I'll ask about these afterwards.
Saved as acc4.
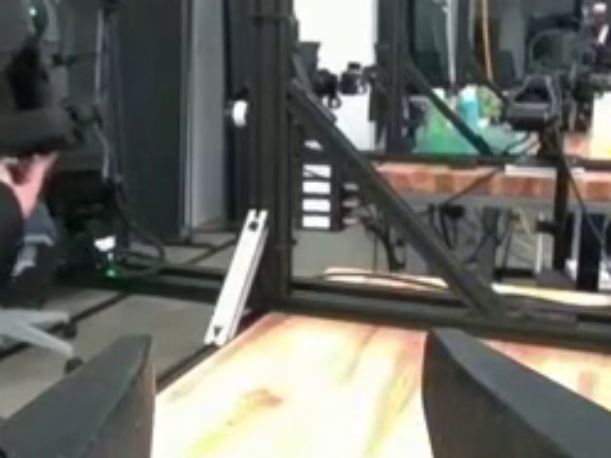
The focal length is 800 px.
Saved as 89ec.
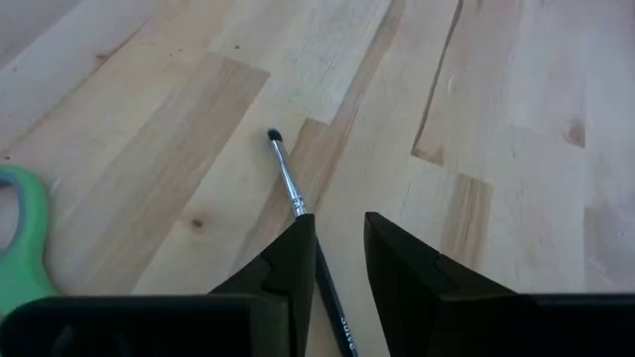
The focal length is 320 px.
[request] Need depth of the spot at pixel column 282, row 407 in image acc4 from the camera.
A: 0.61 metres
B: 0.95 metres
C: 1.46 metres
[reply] A: 0.61 metres
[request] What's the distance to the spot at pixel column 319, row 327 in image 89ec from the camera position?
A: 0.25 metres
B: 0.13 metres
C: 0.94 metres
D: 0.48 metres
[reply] B: 0.13 metres
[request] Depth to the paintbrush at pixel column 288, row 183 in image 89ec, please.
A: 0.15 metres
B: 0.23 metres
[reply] A: 0.15 metres
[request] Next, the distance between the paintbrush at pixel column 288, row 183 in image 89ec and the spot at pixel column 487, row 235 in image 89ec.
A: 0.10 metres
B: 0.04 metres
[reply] A: 0.10 metres
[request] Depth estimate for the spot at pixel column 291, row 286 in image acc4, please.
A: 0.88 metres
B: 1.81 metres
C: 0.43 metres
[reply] A: 0.88 metres
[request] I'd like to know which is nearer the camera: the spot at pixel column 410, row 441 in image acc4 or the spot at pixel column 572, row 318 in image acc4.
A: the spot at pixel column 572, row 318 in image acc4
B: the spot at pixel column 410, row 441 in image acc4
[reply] B: the spot at pixel column 410, row 441 in image acc4
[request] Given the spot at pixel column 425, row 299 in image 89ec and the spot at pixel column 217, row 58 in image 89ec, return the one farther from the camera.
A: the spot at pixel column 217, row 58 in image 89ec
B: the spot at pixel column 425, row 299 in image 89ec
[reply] A: the spot at pixel column 217, row 58 in image 89ec
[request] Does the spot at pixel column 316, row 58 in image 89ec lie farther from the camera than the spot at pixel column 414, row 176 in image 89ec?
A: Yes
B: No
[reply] A: Yes
